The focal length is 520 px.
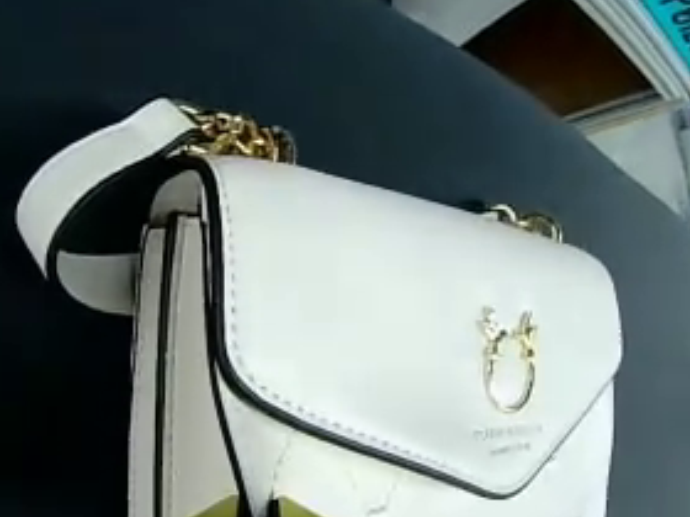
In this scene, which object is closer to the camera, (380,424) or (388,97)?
(380,424)

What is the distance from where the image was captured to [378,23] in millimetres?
231

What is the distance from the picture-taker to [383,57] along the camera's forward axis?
228 millimetres

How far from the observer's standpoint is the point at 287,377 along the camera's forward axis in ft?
0.35

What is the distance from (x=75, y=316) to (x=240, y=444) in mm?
67

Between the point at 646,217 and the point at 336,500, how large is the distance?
43.0 cm

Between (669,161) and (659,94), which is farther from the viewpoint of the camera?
(669,161)

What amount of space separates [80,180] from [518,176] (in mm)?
232

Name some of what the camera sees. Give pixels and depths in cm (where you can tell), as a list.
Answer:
- white strap (60, 183): 11.9 cm
- gold clasp (508, 360)

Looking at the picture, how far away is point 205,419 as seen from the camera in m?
0.10

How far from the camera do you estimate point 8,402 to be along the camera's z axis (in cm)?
11.6

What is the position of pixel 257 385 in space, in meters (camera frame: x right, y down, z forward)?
(-0.018, 0.026, 0.103)

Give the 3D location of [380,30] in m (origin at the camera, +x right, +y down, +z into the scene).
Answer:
(0.020, -0.108, 0.231)

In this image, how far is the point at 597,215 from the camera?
1.138ft

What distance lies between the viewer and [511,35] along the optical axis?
1242mm

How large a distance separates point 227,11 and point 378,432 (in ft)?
0.52

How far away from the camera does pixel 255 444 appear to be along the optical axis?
102 millimetres
